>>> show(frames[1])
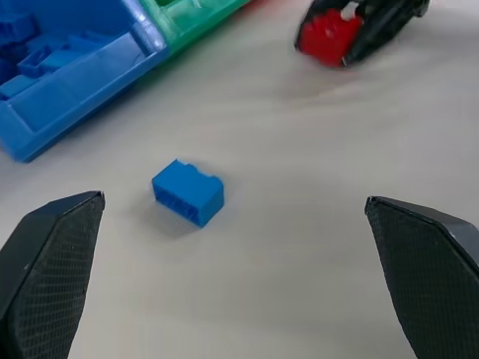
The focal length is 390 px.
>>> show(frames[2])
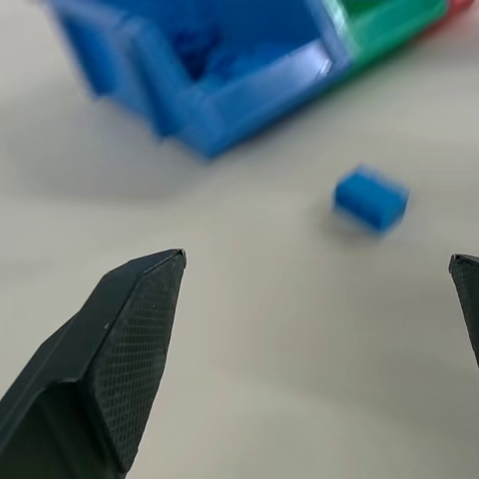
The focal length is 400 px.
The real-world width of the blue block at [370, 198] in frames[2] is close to 3.6 cm.
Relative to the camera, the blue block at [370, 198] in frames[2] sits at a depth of 18.9 cm.
